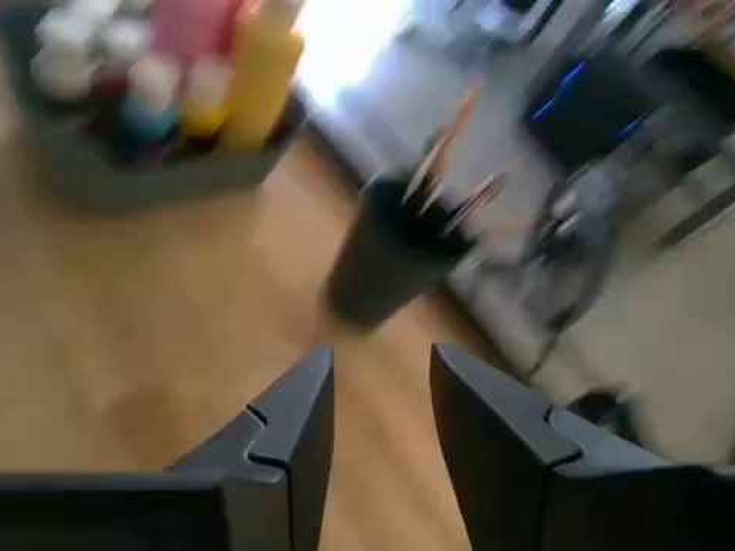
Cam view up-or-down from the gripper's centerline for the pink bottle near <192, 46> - up
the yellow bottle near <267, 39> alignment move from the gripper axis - left by 62mm, up by 87mm
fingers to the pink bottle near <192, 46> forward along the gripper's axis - 269mm
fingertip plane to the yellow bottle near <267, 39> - 263mm
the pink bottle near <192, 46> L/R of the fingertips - left
